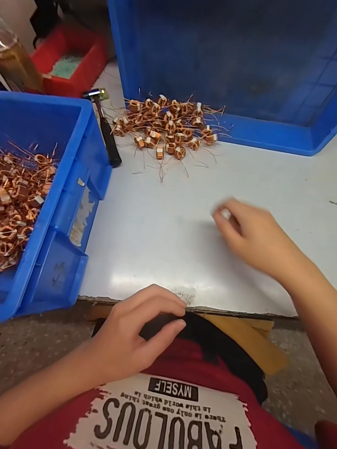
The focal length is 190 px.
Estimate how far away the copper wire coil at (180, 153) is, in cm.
41.9
